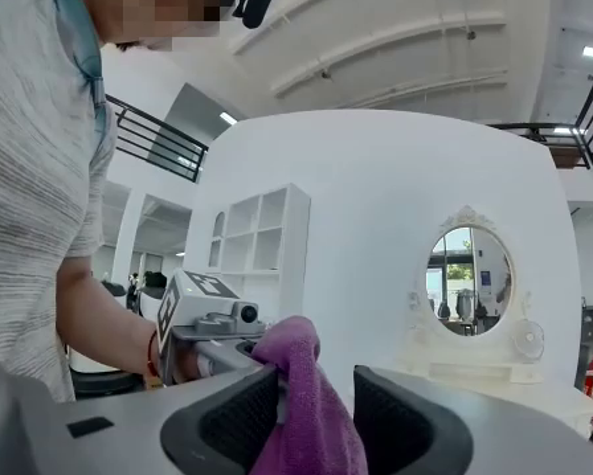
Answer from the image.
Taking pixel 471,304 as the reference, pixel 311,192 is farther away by 0.8 m.
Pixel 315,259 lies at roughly 1.4 m from the camera.
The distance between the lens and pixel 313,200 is 1.6 m.
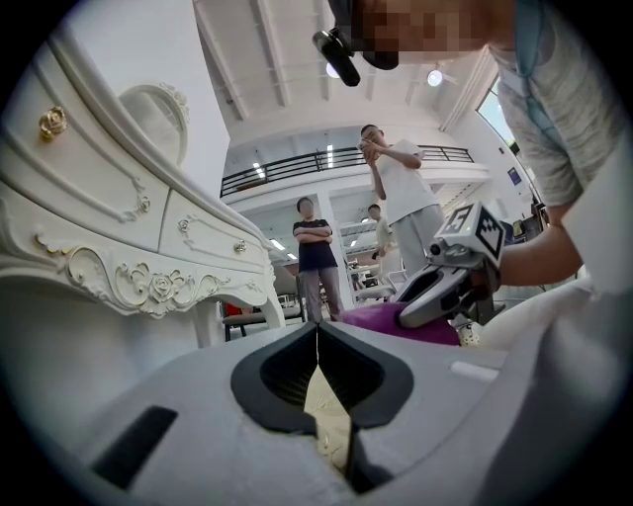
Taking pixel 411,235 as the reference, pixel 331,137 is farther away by 2.7 m.
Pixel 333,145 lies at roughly 3.5 m from the camera.
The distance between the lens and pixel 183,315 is 0.5 m.
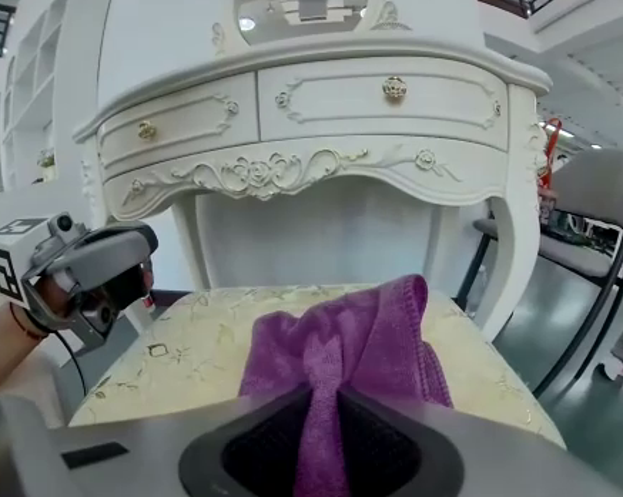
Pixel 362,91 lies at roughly 0.3 m from the camera.
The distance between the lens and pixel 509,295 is 0.3 m.
